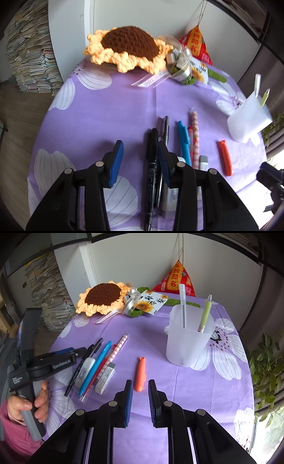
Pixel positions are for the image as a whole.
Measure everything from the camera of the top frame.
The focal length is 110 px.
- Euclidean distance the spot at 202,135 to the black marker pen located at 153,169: 10.3cm
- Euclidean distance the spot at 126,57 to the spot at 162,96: 9.4cm
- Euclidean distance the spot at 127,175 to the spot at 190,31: 56.7cm
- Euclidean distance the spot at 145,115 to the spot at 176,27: 50.6cm
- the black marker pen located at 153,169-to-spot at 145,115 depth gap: 4.9cm
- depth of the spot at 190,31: 35.4cm
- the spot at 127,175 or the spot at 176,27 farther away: the spot at 176,27
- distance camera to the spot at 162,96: 19.2cm
